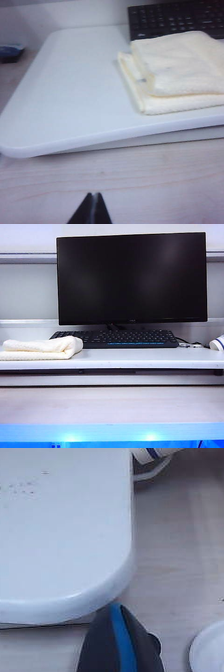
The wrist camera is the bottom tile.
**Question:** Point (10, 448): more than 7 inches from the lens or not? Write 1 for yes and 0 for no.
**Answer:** 1

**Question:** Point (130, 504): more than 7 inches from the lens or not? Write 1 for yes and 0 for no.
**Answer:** 1

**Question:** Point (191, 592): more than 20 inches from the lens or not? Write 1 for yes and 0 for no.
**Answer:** 0

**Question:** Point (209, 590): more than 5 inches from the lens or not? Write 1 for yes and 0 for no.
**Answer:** 1

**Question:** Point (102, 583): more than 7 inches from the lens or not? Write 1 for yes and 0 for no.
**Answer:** 1

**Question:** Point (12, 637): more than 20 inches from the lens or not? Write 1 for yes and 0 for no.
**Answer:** 0

